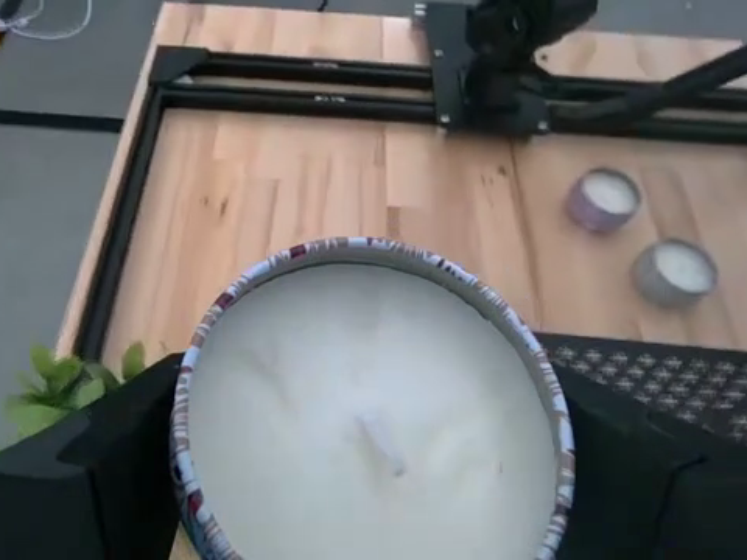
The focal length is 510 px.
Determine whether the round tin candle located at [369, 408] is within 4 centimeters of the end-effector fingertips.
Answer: Yes.
